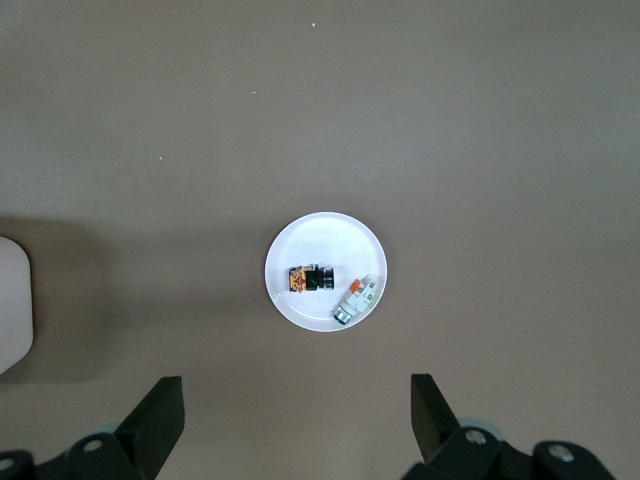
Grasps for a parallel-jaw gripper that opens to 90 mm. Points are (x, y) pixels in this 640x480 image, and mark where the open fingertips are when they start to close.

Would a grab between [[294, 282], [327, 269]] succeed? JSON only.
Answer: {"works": false, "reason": "too_narrow"}

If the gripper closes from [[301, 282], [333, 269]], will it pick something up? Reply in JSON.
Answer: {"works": false, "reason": "finger_hits_object"}

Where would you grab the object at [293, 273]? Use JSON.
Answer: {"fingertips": [[309, 259], [312, 293]]}

